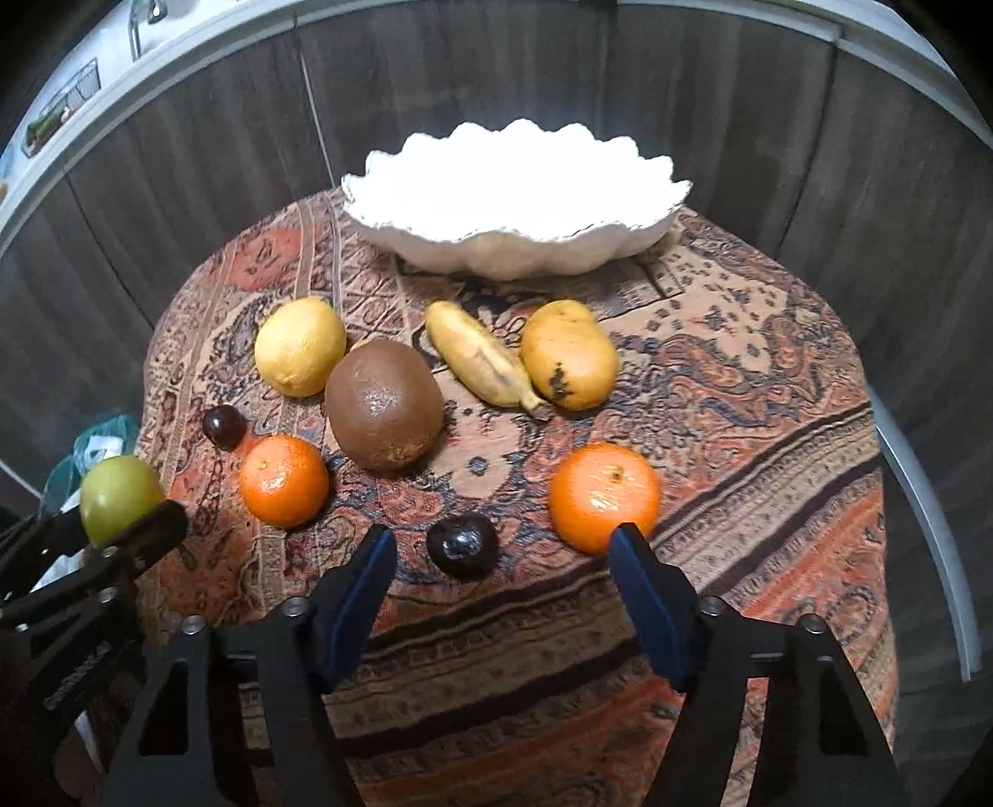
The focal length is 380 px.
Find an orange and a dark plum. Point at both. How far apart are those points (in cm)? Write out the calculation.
Orange: at (604, 497), depth ≈ 13.9 cm
Dark plum: at (463, 547), depth ≈ 14.4 cm
Difference across the image ≈ 5.7 cm
Depth difference = 14.4 - 13.9 = 0.5 cm
Straight-line distance = √(difference across the image² + depth difference²) = √(5.7² + 0.5²) = 5.7 cm
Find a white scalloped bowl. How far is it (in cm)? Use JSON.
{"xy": [516, 249], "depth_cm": 19.9}
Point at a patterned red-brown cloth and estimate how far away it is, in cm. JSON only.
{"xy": [745, 385], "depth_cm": 20.7}
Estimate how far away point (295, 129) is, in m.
0.34
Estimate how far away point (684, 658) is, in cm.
6.0
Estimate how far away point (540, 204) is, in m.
0.33
